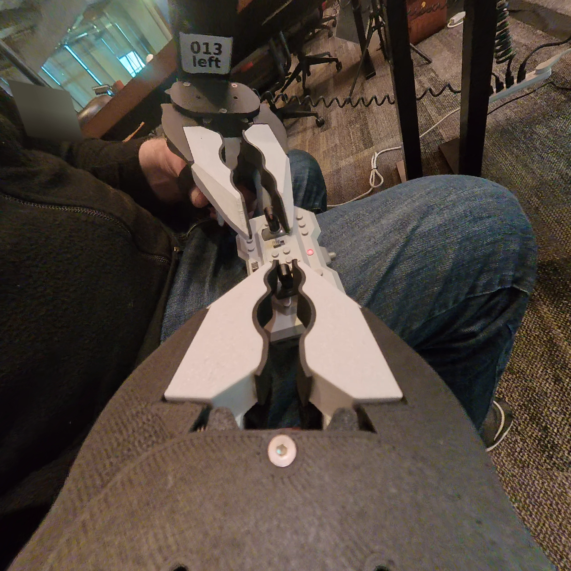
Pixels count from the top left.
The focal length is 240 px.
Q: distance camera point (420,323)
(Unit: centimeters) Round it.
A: I'd say 18cm.
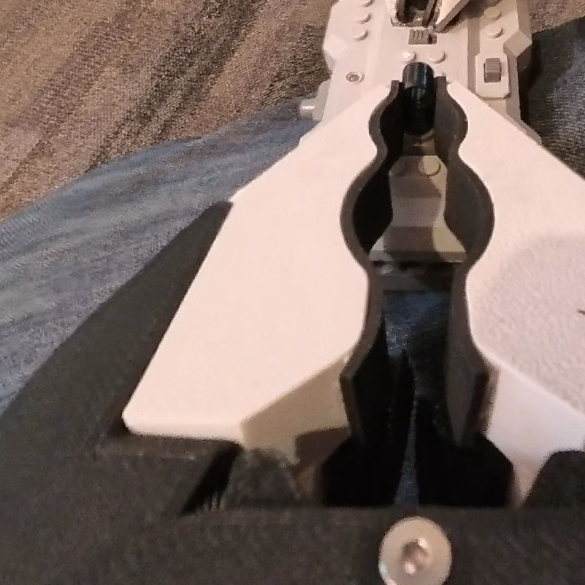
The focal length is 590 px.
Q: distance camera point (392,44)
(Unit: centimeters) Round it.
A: I'd say 15cm.
